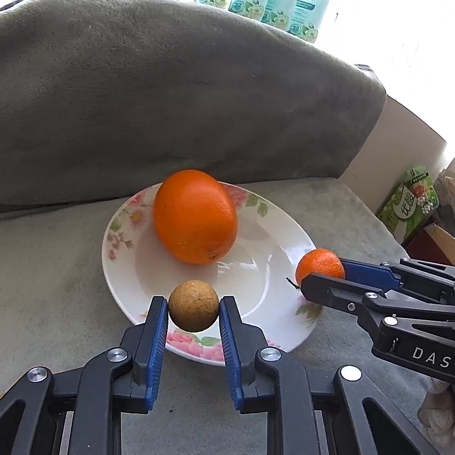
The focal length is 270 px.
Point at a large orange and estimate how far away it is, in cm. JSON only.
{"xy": [195, 214], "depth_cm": 18.4}
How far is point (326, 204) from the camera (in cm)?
34.1
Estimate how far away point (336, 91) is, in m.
0.264
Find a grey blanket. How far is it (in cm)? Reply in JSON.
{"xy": [72, 97], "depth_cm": 16.1}
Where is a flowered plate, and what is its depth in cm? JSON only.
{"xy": [267, 251], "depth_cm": 24.1}
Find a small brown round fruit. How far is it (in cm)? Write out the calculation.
Pixel: (192, 306)
Endpoints: (193, 280), (193, 332)
Apparent size = 332 - 280 = 52 px
Actual size: about 2.3 cm
Distance = focal length * actual size / apparent size = 270 * 2.3 / 52 = 11.9 cm
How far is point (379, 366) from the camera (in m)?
0.178
